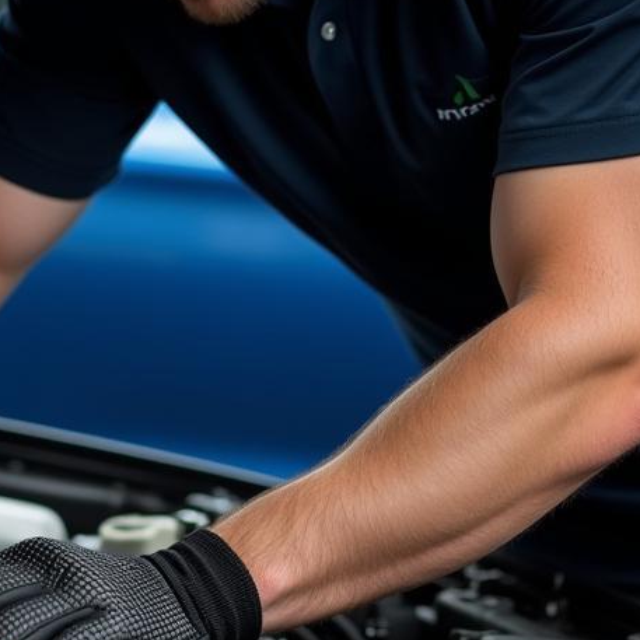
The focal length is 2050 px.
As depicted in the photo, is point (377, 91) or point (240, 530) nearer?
point (240, 530)

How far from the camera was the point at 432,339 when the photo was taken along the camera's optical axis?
1.75 meters

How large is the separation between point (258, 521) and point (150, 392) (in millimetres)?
1827

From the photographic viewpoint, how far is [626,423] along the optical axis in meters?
1.36

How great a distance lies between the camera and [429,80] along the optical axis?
1532 millimetres

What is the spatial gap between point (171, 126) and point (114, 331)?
33 centimetres

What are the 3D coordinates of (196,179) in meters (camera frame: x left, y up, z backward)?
(0.18, 0.21, -2.99)

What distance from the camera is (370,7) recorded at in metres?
1.56

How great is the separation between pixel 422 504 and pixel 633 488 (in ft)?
1.15

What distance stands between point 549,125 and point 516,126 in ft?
0.09

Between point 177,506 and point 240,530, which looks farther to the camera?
point 177,506

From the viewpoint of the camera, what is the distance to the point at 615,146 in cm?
135

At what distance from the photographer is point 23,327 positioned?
3148mm

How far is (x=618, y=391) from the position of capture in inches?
53.3

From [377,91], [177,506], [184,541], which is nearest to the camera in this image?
[184,541]

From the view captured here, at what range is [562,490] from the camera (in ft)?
4.49

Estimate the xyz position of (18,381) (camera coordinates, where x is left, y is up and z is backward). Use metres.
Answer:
(0.47, -0.10, -3.18)

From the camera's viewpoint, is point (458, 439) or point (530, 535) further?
point (530, 535)

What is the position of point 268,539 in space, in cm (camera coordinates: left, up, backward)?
(3, -14, -130)

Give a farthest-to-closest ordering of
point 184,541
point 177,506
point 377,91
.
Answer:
point 177,506 > point 377,91 > point 184,541

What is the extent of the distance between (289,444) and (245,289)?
256mm

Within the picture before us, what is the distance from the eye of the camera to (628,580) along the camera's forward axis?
64.7 inches

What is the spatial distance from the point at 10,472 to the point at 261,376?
118 centimetres
